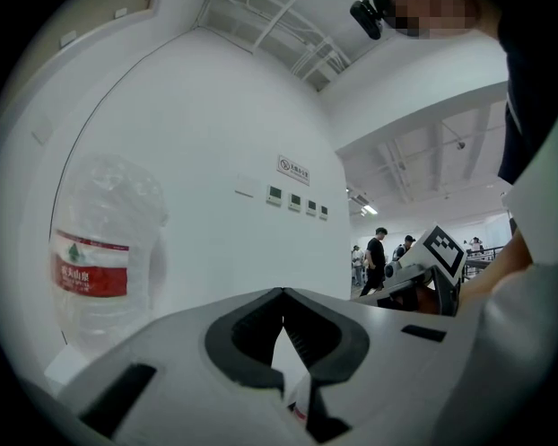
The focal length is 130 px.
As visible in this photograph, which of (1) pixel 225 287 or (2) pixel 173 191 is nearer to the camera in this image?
(2) pixel 173 191

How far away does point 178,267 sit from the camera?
14.15 inches

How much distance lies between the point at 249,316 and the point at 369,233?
6272mm

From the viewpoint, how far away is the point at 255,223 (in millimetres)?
541

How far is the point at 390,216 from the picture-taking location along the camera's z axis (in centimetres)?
476.1

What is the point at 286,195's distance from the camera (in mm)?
658

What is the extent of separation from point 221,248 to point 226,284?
0.13m

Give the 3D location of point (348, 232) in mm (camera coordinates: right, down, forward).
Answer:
(543, 77, 984)

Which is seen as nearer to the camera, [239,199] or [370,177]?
[239,199]

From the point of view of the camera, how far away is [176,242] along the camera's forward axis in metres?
0.37

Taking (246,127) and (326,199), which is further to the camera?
(326,199)

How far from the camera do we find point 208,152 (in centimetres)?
45.8

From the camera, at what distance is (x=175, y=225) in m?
0.37

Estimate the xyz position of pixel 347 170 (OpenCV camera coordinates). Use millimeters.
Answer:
(1840, -1407, 3268)

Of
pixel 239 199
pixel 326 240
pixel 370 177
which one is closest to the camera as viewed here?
pixel 239 199

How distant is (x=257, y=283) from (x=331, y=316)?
0.50 meters

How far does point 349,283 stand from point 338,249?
0.32 meters

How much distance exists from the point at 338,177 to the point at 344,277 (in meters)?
0.79

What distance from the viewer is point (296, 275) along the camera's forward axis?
0.62m

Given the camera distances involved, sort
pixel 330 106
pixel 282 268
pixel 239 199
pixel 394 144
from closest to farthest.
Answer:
pixel 239 199 < pixel 282 268 < pixel 330 106 < pixel 394 144

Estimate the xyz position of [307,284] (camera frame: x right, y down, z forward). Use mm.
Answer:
(146, 323, 657)

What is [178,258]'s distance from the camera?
0.36 meters

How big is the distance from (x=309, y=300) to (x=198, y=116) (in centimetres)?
71.4
